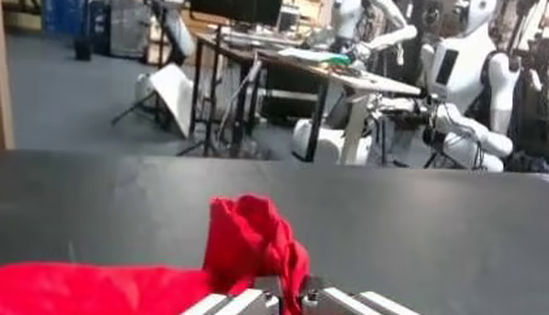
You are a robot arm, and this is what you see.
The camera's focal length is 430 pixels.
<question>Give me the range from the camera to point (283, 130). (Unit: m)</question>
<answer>About 3.82 m.</answer>
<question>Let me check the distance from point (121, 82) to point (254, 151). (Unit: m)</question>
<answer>It's about 2.25 m.</answer>
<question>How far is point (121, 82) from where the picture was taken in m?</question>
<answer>Looks like 4.55 m.</answer>
